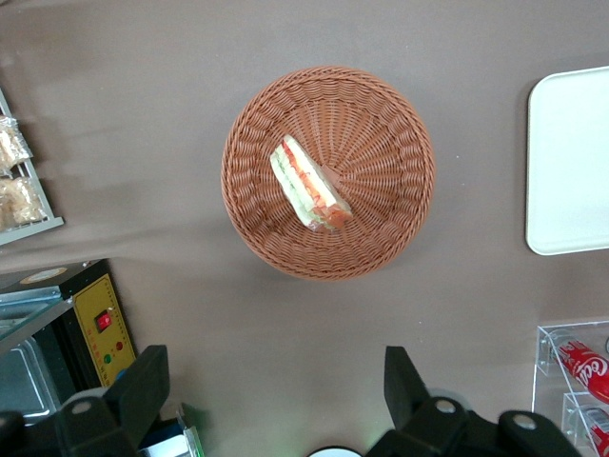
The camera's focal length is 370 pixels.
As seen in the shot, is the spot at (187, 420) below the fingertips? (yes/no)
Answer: Yes.
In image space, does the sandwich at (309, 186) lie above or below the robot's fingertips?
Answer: Above.
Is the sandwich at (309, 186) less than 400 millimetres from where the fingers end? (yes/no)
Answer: Yes.
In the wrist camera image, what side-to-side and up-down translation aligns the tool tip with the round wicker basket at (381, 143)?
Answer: 121 millimetres to the right; 119 millimetres up.
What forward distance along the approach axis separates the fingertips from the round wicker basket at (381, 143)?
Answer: 391 millimetres.
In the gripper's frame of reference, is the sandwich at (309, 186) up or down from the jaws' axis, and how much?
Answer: 61 millimetres up.
